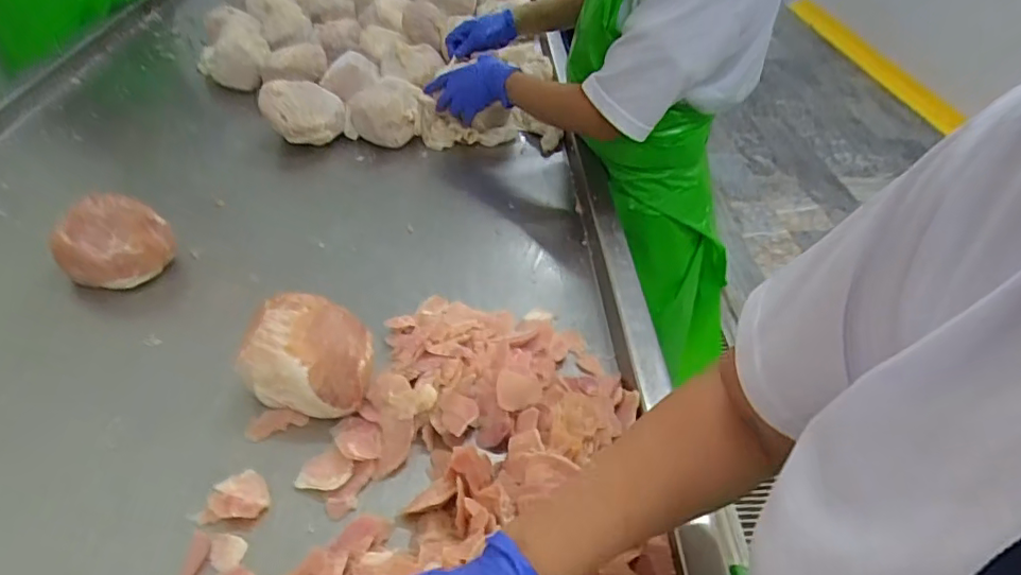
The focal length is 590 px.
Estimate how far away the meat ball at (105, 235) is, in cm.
76.6
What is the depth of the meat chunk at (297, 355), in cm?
63.0
